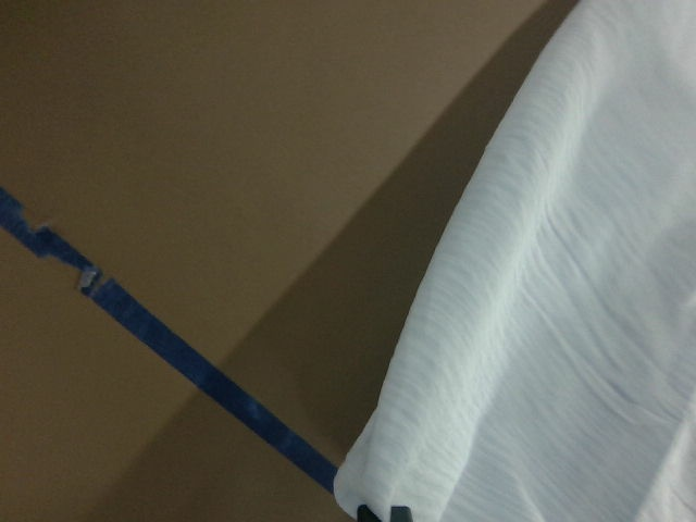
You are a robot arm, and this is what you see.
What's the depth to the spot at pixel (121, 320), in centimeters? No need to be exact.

The depth is 18 centimeters.

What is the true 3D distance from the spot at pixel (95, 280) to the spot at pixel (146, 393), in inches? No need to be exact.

About 2 inches, straight-line.

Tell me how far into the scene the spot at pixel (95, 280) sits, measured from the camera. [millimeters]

Close to 180 millimeters.

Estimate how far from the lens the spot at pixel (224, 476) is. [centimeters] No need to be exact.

Around 20 centimeters.

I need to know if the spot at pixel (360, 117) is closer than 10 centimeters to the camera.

No.

